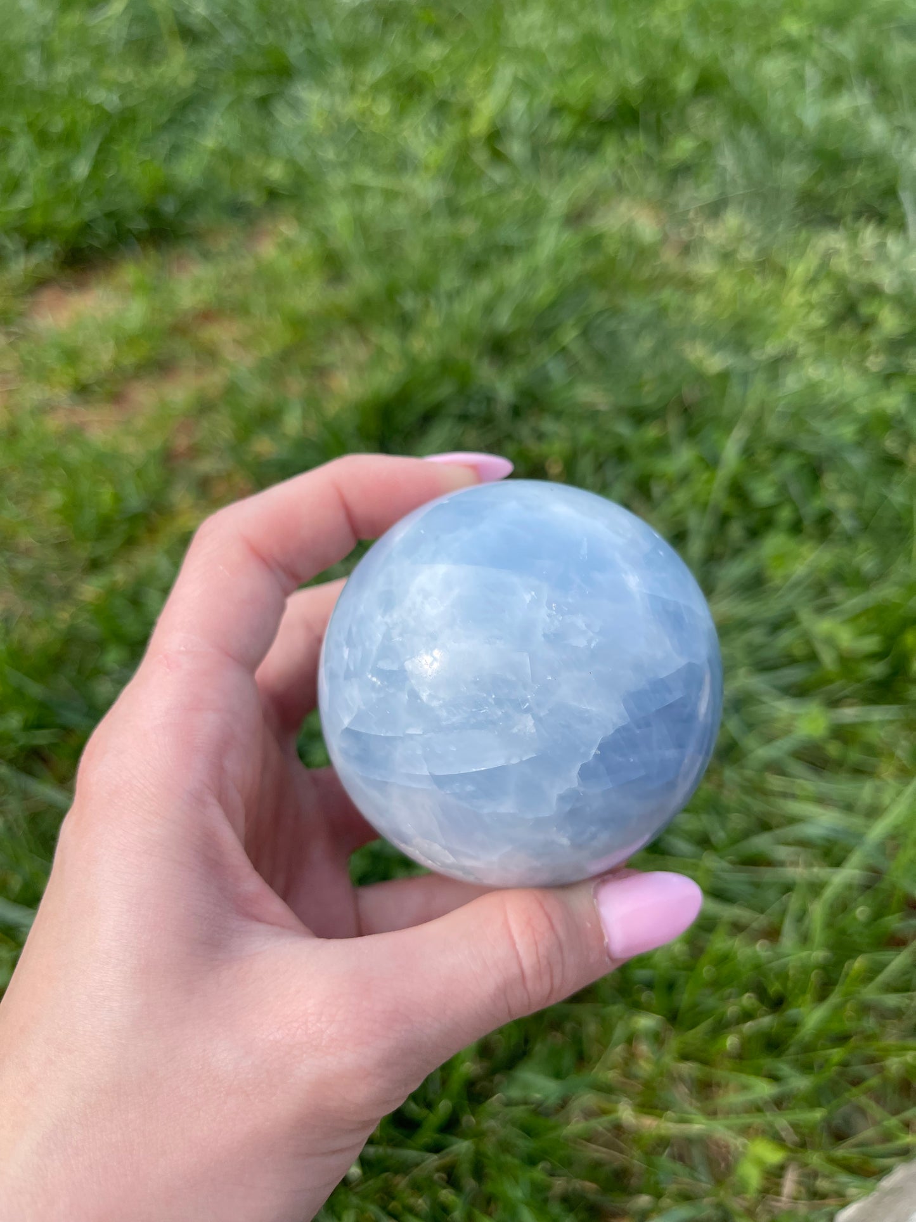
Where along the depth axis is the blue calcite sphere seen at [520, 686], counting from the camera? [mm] 209
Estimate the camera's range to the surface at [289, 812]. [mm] 279
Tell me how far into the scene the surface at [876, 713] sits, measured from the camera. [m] 0.308
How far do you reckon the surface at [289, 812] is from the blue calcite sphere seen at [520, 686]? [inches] 3.5
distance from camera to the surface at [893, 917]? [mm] 277
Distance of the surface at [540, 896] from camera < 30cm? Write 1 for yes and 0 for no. 1
